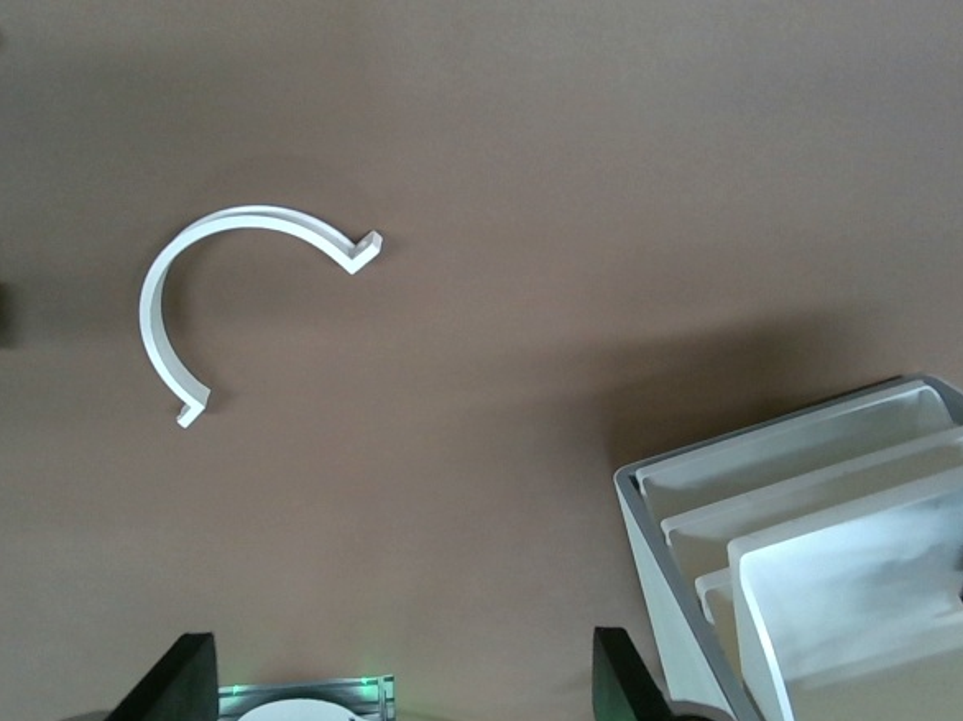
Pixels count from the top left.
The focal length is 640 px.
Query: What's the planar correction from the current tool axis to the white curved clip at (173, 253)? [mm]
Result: In the gripper's own frame, pointing the fingers straight at the white curved clip at (173, 253) calls for a shift of 165mm to the left and 134mm up.
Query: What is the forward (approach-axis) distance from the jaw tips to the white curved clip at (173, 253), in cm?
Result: Along the tool axis, the white curved clip at (173, 253) sits beyond the tool tip by 24.9cm.
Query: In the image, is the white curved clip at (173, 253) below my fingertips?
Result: No.
